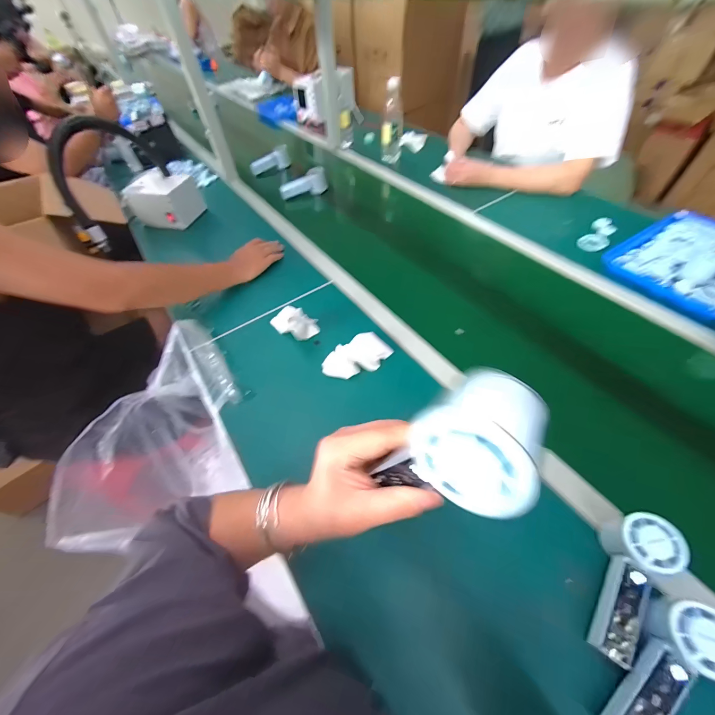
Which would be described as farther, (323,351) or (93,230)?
(93,230)

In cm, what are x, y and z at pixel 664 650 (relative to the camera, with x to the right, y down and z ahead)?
(30.1, 28.8, 29.5)

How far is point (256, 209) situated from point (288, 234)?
0.778 ft

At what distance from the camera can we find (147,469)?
71.7 centimetres

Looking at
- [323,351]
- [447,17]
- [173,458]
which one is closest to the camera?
[323,351]

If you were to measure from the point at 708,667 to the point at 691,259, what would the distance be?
29.04 inches

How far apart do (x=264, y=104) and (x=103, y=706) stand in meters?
2.104

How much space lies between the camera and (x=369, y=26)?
1836 mm

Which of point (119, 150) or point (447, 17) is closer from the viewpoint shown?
point (119, 150)

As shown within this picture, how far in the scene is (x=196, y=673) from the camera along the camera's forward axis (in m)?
0.180

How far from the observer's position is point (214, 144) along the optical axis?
1.002 metres

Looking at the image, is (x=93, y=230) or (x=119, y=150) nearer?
(x=93, y=230)

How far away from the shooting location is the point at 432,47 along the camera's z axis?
72.29 inches

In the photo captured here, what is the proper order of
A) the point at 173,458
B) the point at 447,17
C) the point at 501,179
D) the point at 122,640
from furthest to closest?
the point at 447,17 > the point at 501,179 > the point at 173,458 > the point at 122,640

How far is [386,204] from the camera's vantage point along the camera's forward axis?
1.218 meters

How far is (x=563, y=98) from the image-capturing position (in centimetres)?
87.1

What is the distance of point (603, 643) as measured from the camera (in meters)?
0.309

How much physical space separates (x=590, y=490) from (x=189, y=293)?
834mm

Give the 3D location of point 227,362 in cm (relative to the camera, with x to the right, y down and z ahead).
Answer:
(-25.2, 0.9, 58.2)

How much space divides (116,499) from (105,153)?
1.341 m

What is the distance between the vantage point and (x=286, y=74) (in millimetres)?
1845

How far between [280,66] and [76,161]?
142.5cm

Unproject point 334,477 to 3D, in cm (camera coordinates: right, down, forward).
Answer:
(-1.6, 8.5, 21.5)
